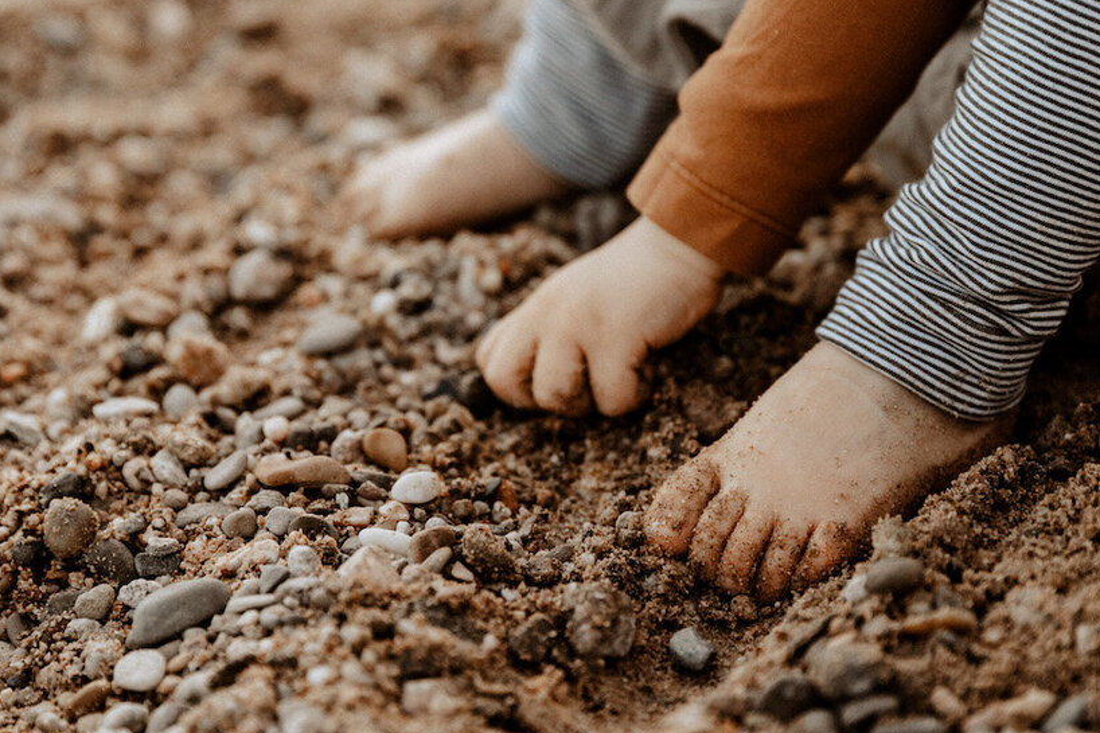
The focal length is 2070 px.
range to the pebble at pixel (175,611) ... 558 mm
the pebble at pixel (175,611) length ... 31 mm
